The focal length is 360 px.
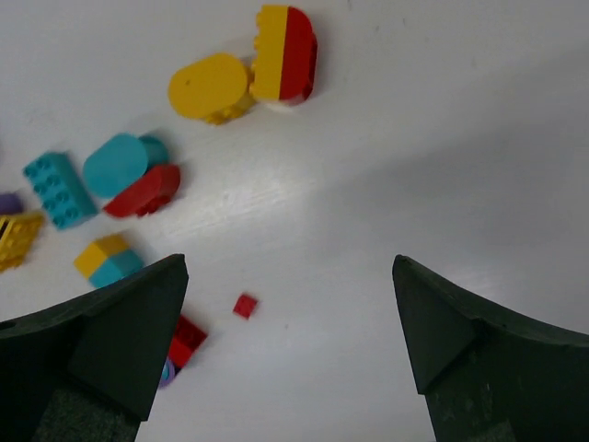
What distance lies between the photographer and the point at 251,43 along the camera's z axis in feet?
0.927

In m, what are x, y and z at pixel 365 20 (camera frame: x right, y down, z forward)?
(0.047, -0.147, 0.267)

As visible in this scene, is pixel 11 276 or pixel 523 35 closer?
pixel 523 35

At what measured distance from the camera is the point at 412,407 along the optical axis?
311mm

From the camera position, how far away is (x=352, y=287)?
0.302 metres

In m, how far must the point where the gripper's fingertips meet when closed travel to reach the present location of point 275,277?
0.166

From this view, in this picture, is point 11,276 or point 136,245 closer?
point 136,245

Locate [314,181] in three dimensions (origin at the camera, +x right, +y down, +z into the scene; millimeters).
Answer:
(9, -29, 292)

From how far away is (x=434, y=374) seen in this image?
0.102 metres

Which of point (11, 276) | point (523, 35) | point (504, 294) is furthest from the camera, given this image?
point (11, 276)

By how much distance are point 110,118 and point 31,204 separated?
0.391ft

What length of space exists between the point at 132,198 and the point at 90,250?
6.1 centimetres

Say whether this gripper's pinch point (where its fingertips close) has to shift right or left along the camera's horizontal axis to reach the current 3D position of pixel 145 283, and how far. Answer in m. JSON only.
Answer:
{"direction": "left", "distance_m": 0.043}

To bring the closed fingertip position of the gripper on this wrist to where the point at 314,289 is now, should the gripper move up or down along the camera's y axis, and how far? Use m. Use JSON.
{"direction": "down", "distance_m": 0.041}

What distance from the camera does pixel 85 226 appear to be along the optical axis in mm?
332

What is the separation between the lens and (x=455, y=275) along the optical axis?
28.7 centimetres

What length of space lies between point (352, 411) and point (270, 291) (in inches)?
5.16

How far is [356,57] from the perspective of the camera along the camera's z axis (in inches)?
10.72

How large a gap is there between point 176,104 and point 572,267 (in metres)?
0.324

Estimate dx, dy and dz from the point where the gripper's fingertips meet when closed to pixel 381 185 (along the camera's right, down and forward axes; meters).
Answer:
(0.068, -0.045, 0.135)

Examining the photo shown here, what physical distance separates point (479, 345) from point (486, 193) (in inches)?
8.90

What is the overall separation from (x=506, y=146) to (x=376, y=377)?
0.703 feet

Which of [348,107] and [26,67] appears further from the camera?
[26,67]

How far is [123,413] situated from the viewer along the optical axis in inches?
3.89

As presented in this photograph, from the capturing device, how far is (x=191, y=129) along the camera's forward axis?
30.1 cm

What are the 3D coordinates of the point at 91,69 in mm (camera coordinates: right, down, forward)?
(-181, -128, 307)

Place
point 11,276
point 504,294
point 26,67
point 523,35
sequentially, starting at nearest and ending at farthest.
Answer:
1. point 523,35
2. point 504,294
3. point 26,67
4. point 11,276
